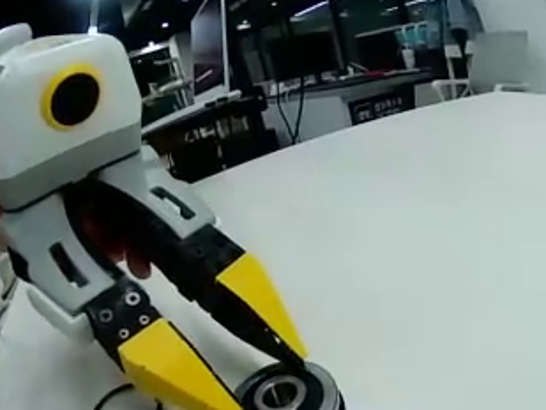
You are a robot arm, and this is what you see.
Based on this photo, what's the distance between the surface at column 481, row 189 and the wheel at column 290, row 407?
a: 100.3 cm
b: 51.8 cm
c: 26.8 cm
c
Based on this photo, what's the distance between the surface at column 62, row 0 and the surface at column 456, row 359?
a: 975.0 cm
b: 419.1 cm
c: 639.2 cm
b
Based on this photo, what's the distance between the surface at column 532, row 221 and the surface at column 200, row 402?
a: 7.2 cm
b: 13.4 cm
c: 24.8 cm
c
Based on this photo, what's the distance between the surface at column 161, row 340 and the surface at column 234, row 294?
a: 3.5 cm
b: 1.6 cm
a
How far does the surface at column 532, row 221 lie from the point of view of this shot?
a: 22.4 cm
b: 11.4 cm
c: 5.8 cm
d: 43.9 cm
a
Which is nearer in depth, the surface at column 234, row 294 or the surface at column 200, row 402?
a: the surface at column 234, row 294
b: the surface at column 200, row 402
b
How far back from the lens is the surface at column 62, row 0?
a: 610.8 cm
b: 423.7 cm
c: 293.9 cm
c
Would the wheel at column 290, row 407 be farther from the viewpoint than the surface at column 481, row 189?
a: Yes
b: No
b
